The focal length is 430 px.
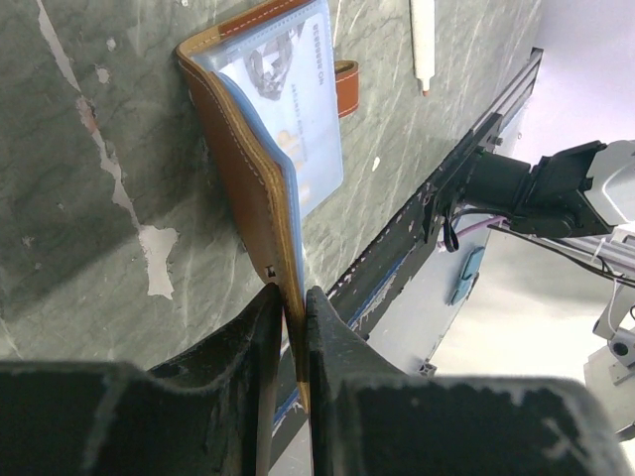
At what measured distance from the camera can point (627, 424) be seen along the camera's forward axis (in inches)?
25.35

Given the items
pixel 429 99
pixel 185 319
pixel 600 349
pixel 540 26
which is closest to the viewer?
pixel 185 319

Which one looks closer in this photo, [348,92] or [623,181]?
[348,92]

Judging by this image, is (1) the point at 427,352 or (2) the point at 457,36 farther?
(1) the point at 427,352

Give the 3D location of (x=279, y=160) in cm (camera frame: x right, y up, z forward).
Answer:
(-1.0, 2.1, 11.6)

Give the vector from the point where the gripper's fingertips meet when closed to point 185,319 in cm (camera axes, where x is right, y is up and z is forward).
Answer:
(-5.1, -1.8, 4.2)

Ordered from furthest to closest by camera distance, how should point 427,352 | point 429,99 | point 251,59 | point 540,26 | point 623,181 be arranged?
point 427,352
point 540,26
point 623,181
point 429,99
point 251,59

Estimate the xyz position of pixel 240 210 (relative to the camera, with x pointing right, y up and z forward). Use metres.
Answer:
(-0.032, 0.011, 0.180)

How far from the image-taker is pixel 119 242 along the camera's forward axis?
0.15 meters

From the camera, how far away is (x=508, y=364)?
1020 mm

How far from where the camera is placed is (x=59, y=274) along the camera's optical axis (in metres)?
0.13

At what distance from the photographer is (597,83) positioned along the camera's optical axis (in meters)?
0.62

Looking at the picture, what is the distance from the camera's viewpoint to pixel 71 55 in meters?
0.11

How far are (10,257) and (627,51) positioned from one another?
722 millimetres

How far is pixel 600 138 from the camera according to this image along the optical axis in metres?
0.66

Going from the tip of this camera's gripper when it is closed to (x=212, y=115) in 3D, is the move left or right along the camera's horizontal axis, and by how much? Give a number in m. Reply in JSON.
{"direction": "left", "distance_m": 0.026}

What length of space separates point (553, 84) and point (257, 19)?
25.69 inches

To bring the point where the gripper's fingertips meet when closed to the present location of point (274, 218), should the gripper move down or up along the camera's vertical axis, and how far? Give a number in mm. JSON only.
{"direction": "up", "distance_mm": 24}

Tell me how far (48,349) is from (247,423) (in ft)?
0.33

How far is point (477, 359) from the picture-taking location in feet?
3.44

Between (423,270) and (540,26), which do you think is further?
(540,26)

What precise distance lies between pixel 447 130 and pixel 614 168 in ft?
0.47

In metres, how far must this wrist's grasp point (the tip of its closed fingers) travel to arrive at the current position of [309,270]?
0.13

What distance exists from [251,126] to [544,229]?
1.302 feet

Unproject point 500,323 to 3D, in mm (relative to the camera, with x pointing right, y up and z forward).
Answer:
(431, -202, 1010)

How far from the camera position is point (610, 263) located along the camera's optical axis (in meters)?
0.74

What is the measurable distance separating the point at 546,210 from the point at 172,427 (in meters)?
0.45
